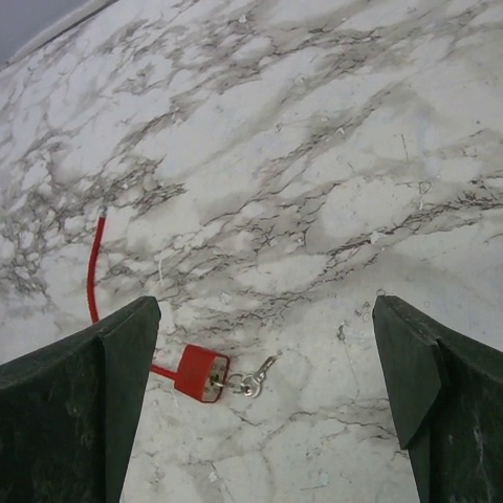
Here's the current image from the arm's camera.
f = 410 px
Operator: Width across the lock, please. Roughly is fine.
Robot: I'd say 3 centimeters.
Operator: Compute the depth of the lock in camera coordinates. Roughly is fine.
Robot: That's 28 centimeters.
